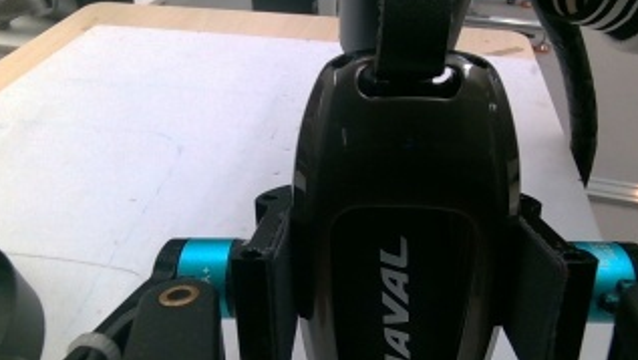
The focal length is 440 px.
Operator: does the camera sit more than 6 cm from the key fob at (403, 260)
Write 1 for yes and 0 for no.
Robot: 1
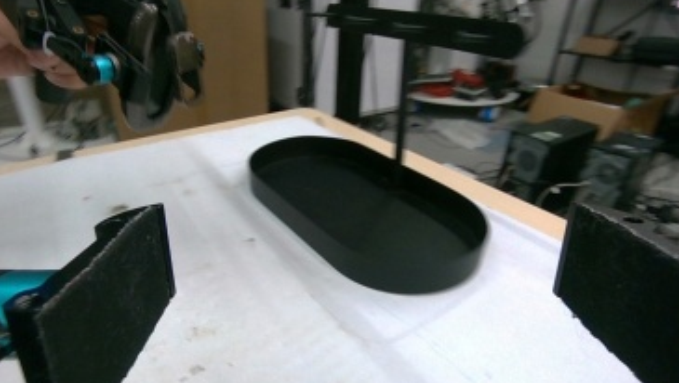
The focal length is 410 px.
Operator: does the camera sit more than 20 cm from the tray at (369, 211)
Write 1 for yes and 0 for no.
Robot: 1
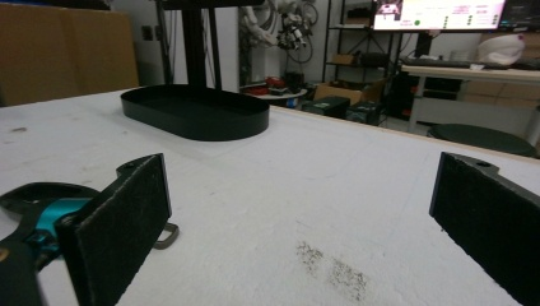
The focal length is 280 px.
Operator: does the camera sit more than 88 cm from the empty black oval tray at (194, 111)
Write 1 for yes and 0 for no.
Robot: 0
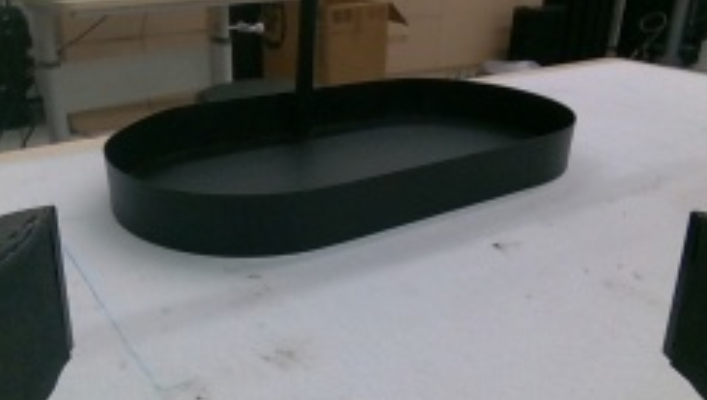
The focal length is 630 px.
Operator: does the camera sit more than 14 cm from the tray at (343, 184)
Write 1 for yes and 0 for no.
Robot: 1
